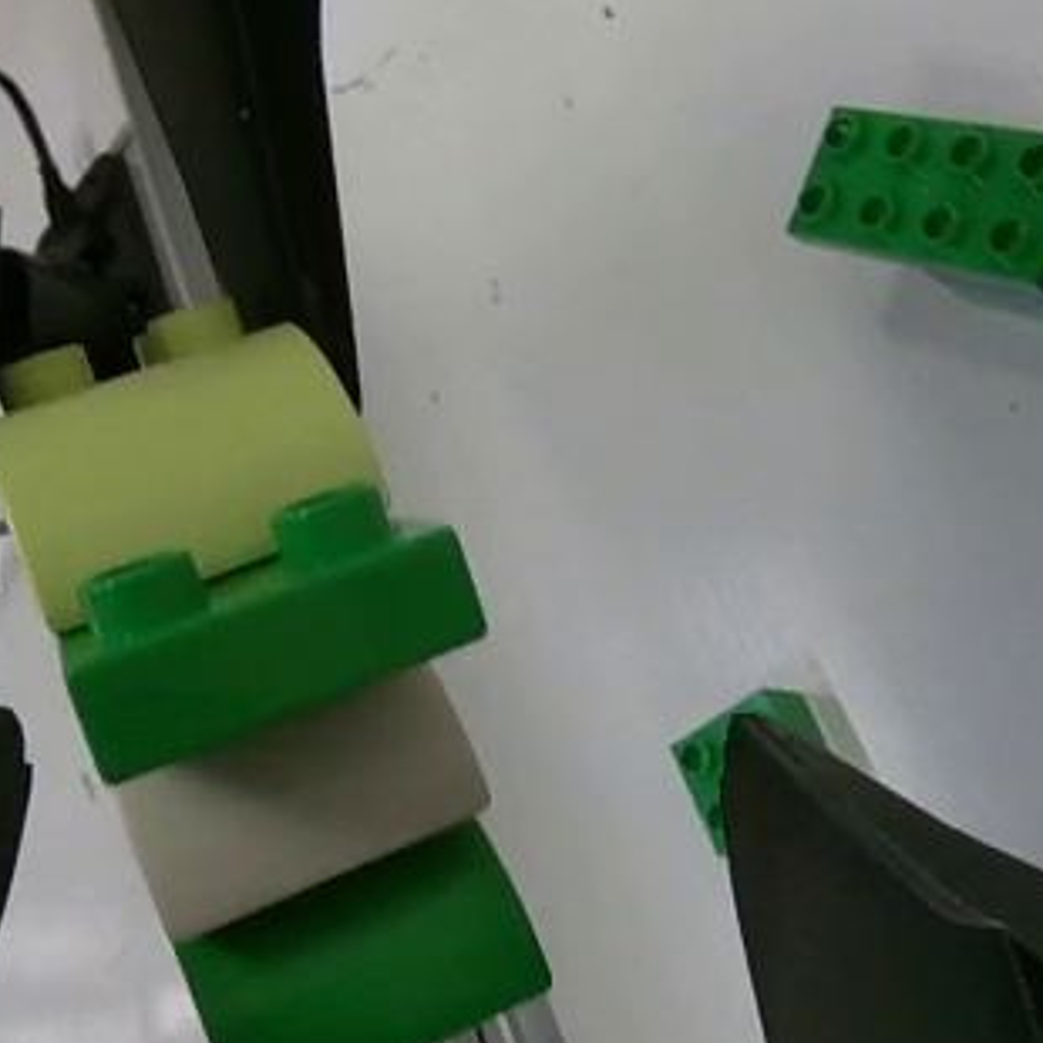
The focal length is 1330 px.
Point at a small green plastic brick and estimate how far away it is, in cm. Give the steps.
Location: (947, 193)
Edge pixels: (933, 268), (962, 123)
Apparent size = sqrt((962 - 933)^2 + (268 - 123)^2) = 148 px
Real size ≈ 3.1 cm
Distance from the camera = focal length * real size / apparent size = 1330 * 3.1 / 148 = 27.9 cm
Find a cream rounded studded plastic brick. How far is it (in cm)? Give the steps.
Location: (237, 829)
Edge pixels: (143, 867), (465, 739)
Apparent size = sqrt((465 - 143)^2 + (867 - 739)^2) = 347 px
Real size ≈ 2.9 cm
Distance from the camera = focal length * real size / apparent size = 1330 * 2.9 / 347 = 11.1 cm
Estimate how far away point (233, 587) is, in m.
0.11
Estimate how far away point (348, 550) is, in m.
0.10
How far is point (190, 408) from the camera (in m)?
0.12
